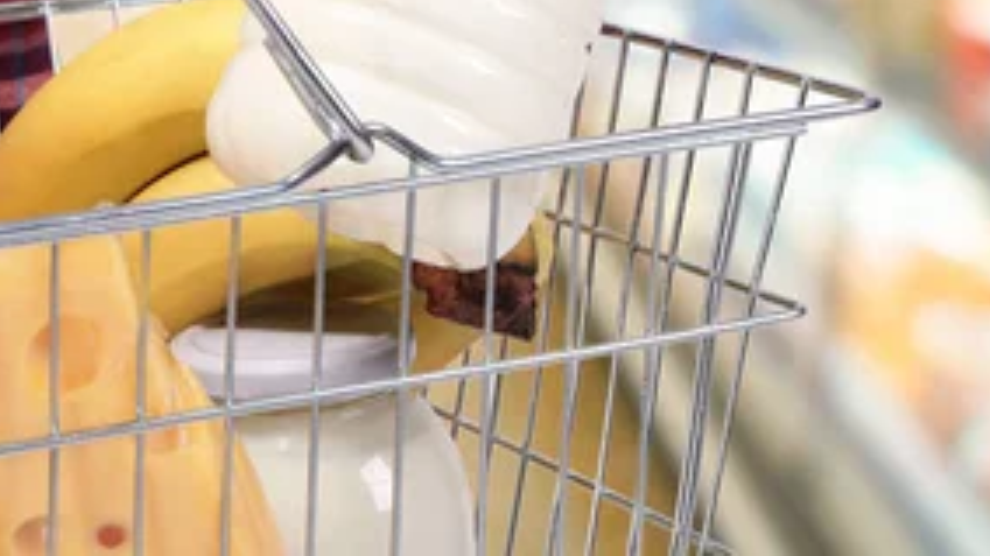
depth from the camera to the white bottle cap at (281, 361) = 83.9 cm.
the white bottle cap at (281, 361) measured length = 5.5 cm.
